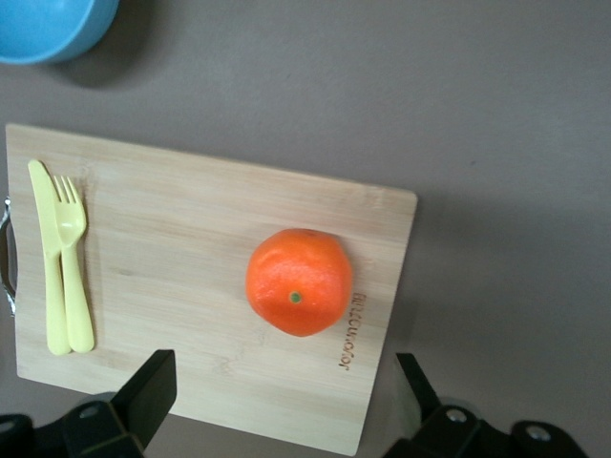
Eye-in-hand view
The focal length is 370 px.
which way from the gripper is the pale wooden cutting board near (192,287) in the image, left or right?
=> left
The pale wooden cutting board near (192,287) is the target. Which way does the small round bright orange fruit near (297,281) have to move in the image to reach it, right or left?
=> left
